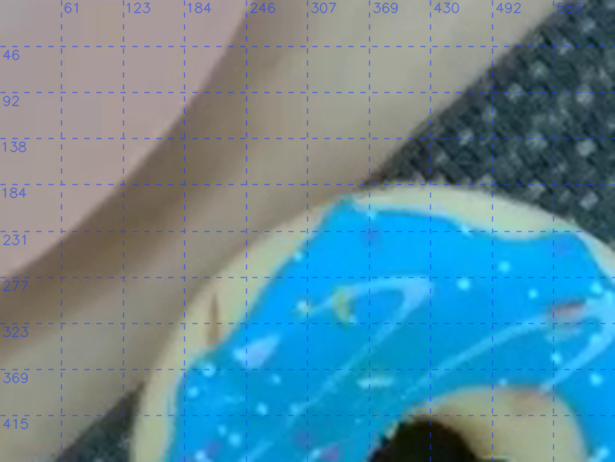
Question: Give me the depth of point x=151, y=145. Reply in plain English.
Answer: Roughly 0.127 metres from the viewpoint.

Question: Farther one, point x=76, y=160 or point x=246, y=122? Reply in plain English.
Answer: That would be point x=246, y=122.

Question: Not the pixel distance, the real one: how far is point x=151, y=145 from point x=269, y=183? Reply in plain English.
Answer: Roughly 0.031 metres in a straight line.

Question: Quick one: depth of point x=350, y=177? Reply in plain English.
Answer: About 0.156 metres from the camera.

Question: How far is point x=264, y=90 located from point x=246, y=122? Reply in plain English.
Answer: 0.006 metres or so.

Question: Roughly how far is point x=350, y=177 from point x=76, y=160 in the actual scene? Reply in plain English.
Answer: ~0.046 metres

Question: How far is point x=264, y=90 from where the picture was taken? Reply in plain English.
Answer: Somewhere near 0.156 metres.

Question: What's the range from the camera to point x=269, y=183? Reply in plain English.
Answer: 0.154 metres.

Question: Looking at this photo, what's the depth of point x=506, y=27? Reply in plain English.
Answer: Point x=506, y=27 sits about 0.160 metres away.

